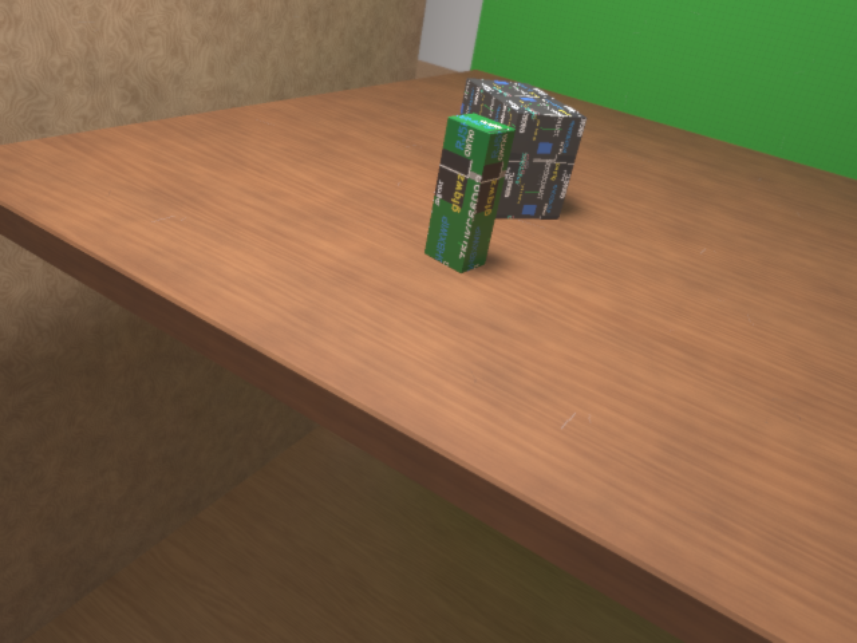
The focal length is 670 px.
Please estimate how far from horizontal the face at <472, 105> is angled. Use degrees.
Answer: 90
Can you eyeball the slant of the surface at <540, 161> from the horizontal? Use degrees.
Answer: 90
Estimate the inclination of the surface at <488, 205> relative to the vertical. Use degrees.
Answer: 0
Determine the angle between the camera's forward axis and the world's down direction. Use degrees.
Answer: 59
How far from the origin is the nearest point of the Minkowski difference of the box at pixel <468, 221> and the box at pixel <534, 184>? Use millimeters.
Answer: 84
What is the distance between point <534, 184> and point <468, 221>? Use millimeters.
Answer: 145
